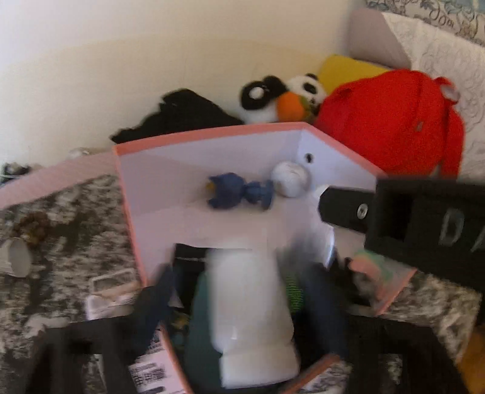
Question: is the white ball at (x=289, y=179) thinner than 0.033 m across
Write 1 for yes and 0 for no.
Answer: 0

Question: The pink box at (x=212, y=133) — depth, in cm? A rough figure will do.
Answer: It's 29 cm away.

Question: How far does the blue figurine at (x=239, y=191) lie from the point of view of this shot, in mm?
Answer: Roughly 336 mm from the viewpoint.

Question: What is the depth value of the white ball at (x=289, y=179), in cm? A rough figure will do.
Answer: Somewhere near 38 cm.

